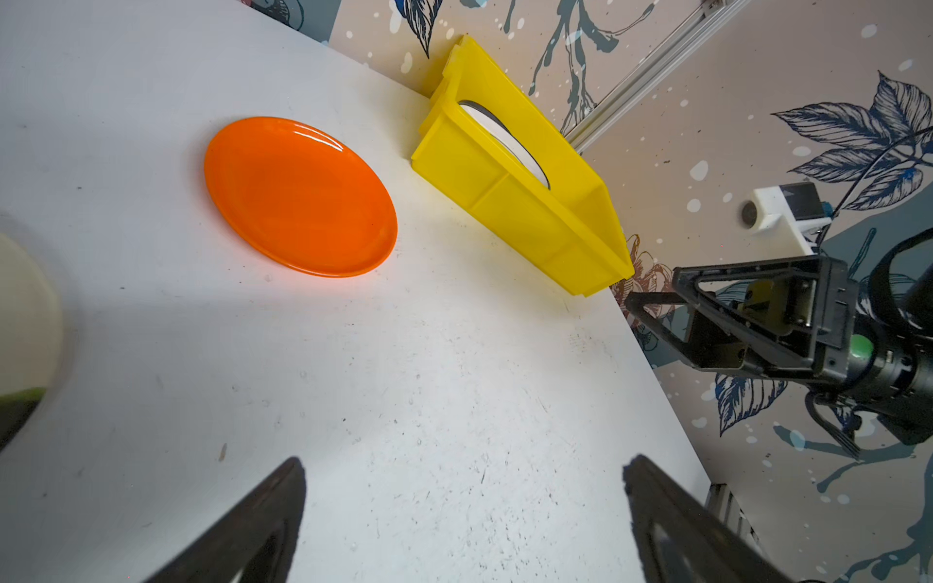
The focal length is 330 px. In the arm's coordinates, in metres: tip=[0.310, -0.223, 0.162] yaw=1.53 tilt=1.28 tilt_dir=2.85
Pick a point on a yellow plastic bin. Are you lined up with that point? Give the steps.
Yellow plastic bin: pixel (559, 225)
Going straight down, the gripper lands at: (295, 526)
Error right in the image ≈ 0.214 m
Error up in the image ≈ 0.323 m
Image right, in the arm's axes = (cos(yaw), sin(yaw)) = (cos(1.53), sin(1.53)) = (0.041, 0.999)
Image up, in the arm's axes = (-sin(yaw), cos(yaw)) = (-0.999, 0.041)
Move = error right × image right + error up × image up = 0.214 × (0.041, 0.999) + 0.323 × (-0.999, 0.041) = (-0.314, 0.227) m
Target = tip + move = (0.310, -0.223) + (-0.314, 0.227) = (-0.004, 0.004) m
Length of the move = √((-0.314)² + 0.227²) = 0.387 m
Lined up (within 0.02 m)? 0.387 ≥ 0.02, so no
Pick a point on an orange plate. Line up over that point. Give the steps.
Orange plate: pixel (299, 195)
Going straight down, the gripper lands at: (295, 526)
Error right in the image ≈ -0.071 m
Error up in the image ≈ 0.214 m
Image right, in the arm's axes = (cos(yaw), sin(yaw)) = (cos(1.53), sin(1.53)) = (0.041, 0.999)
Image up, in the arm's axes = (-sin(yaw), cos(yaw)) = (-0.999, 0.041)
Move = error right × image right + error up × image up = -0.071 × (0.041, 0.999) + 0.214 × (-0.999, 0.041) = (-0.217, -0.062) m
Target = tip + move = (0.310, -0.223) + (-0.217, -0.062) = (0.093, -0.285) m
Length of the move = √((-0.217)² + (-0.062)²) = 0.226 m
Lined up before moving (within 0.02 m)? 0.226 ≥ 0.02, so no
